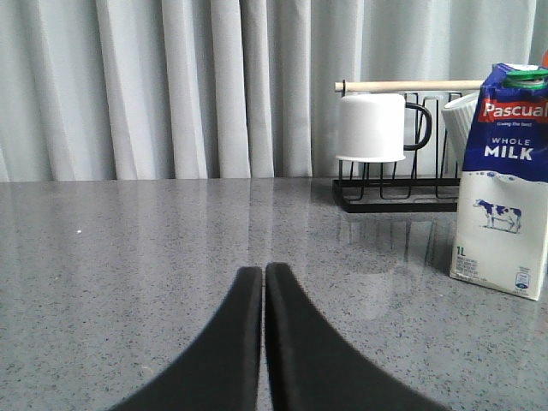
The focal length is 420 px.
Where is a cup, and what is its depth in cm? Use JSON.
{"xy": [370, 117], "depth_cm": 54.8}
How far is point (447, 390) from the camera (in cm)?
27.5
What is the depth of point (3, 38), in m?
0.72
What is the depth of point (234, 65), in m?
0.73
